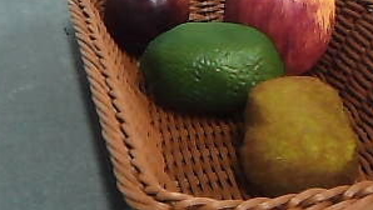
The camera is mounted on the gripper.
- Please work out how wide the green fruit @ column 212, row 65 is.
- Approx. 5.6 cm
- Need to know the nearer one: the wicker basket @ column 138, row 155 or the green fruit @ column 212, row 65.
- The wicker basket
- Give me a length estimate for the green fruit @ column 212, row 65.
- Approx. 8.5 cm
